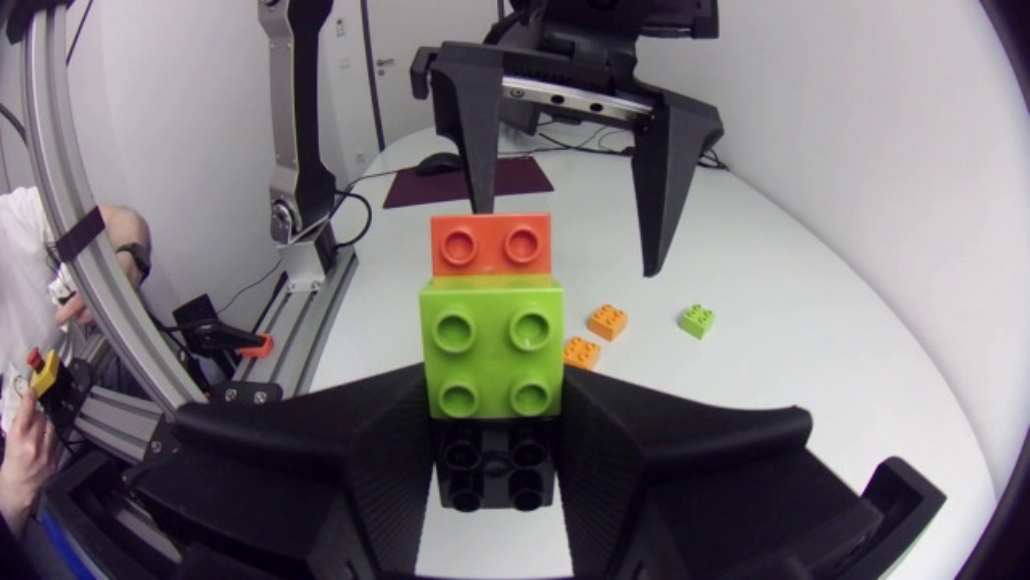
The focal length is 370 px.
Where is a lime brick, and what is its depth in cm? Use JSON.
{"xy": [490, 348], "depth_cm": 8.5}
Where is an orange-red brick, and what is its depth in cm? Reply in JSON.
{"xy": [490, 247], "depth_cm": 9.8}
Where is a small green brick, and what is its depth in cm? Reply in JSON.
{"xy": [694, 319], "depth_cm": 37.1}
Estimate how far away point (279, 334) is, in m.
0.352
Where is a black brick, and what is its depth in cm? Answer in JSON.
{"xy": [490, 459], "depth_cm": 8.8}
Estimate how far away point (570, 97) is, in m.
0.158
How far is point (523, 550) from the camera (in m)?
0.208
